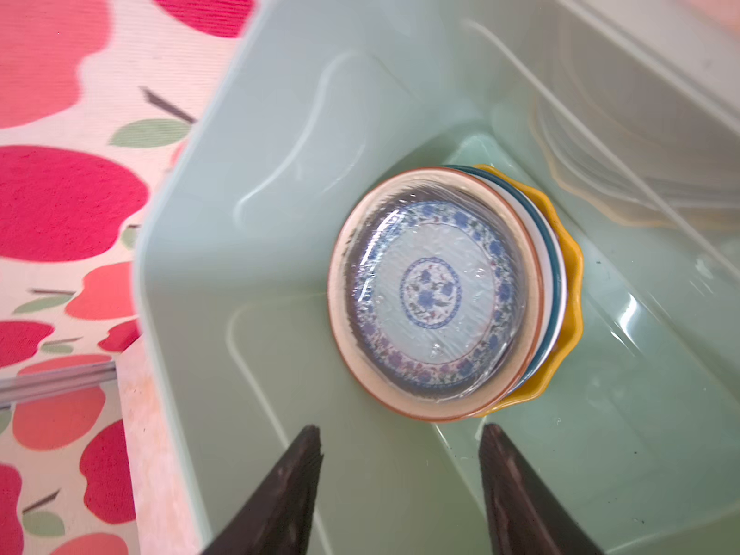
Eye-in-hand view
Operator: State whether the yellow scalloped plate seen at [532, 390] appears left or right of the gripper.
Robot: Right.
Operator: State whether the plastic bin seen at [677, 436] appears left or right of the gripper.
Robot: Right.
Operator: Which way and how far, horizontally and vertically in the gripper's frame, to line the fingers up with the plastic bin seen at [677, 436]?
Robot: Right: 0.190 m and down: 0.105 m.
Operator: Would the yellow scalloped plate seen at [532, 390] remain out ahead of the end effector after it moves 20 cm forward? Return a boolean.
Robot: False
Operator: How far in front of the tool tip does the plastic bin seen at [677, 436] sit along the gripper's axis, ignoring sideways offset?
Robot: 0.076 m.
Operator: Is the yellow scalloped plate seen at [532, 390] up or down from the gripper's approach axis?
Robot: Down.
